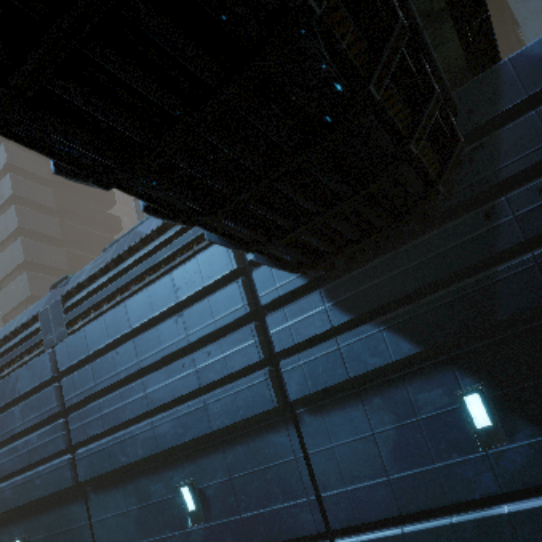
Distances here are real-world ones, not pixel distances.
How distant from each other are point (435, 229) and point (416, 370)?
7.27ft

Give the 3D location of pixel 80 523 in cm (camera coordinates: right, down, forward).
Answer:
(-457, 604, 1106)

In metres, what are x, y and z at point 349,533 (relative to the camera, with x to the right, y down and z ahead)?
(1.34, 4.44, 8.16)

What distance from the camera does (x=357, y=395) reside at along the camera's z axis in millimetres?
8478

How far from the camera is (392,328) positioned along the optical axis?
8252mm

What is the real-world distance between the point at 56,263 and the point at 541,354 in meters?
39.9

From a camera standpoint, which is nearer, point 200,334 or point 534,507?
point 534,507

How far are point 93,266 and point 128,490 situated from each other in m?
5.90

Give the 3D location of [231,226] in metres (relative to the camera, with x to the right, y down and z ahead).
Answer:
(-0.55, -0.53, 6.86)

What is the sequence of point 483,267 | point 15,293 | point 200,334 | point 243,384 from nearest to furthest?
point 483,267 → point 243,384 → point 200,334 → point 15,293

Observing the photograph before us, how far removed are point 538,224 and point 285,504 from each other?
588cm

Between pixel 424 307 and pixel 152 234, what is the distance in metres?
6.55

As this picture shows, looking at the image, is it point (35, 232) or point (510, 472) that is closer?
point (510, 472)

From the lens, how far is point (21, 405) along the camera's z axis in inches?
502

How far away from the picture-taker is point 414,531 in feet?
23.9

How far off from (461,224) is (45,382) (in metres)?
10.3

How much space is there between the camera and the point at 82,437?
37.2 feet

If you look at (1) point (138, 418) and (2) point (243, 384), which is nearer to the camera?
(2) point (243, 384)

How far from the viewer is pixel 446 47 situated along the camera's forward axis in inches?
321

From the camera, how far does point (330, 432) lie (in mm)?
8545

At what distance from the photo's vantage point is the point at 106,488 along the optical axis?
10.9m

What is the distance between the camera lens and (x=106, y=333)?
38.1 feet

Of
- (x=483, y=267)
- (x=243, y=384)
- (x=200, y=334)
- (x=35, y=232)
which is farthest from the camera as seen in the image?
(x=35, y=232)
